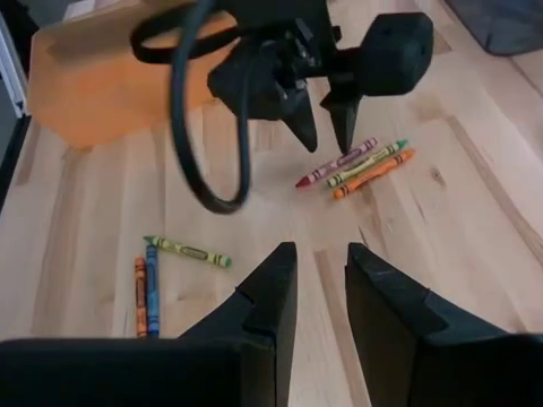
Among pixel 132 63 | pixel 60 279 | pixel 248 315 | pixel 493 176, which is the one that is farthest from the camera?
pixel 132 63

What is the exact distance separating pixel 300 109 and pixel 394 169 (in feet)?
0.343

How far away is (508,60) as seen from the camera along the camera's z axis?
39.0cm

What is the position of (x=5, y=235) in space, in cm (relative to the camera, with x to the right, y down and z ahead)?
(-27.5, 3.3, 39.4)

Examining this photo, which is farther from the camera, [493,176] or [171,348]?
[493,176]

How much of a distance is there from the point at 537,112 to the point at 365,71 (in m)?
0.223

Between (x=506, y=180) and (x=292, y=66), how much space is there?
0.218m

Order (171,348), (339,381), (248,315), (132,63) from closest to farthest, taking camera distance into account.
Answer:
1. (171,348)
2. (248,315)
3. (339,381)
4. (132,63)

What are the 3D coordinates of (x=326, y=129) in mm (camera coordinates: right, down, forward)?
(58, -78, 387)

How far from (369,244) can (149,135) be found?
0.930 feet

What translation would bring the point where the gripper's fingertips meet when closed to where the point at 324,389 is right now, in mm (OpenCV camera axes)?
(20, 111, 145)

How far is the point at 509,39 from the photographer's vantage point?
377 millimetres

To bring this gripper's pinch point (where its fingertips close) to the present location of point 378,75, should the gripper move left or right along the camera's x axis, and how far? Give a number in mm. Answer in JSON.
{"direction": "right", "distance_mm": 54}

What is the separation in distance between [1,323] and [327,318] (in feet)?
0.938

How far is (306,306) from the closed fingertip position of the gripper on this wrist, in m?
0.190

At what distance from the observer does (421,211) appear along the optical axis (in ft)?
1.022

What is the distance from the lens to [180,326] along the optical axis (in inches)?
11.83

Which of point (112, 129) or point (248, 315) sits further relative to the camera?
point (112, 129)

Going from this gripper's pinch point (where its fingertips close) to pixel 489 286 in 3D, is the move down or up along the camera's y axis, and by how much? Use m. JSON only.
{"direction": "down", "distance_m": 0.045}

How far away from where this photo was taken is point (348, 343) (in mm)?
266

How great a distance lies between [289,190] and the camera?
353 millimetres

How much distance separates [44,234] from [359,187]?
317 millimetres

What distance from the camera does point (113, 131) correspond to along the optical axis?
1.437ft

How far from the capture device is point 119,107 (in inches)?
16.39

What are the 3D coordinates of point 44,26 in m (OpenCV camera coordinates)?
(-0.323, -0.253, 0.539)

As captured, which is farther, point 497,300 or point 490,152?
point 490,152

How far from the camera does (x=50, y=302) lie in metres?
0.338
